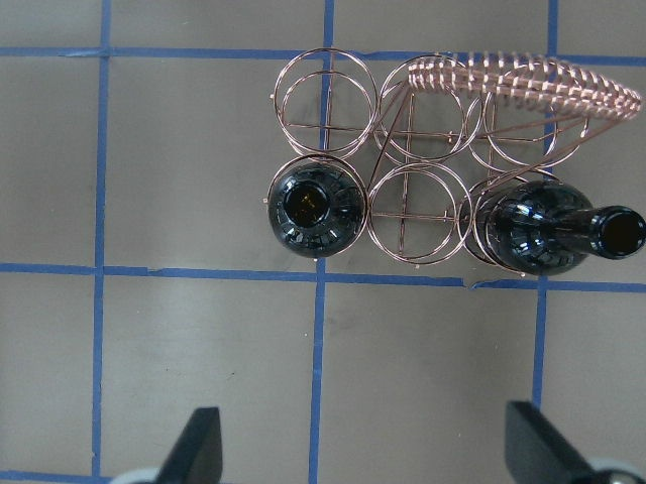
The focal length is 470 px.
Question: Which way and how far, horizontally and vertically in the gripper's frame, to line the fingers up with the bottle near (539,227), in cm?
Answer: The sideways and vertical offset from the gripper's axis to the bottle near (539,227) is 13.4 cm to the right and 5.3 cm up.

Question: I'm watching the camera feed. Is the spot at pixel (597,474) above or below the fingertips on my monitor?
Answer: In the photo, the spot at pixel (597,474) is below the fingertips.

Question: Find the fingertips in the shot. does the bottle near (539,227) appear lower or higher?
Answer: The bottle near (539,227) is higher in the shot.

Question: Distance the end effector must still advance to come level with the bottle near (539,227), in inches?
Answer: To be level with the bottle near (539,227), the gripper must still advance 6.5 in.

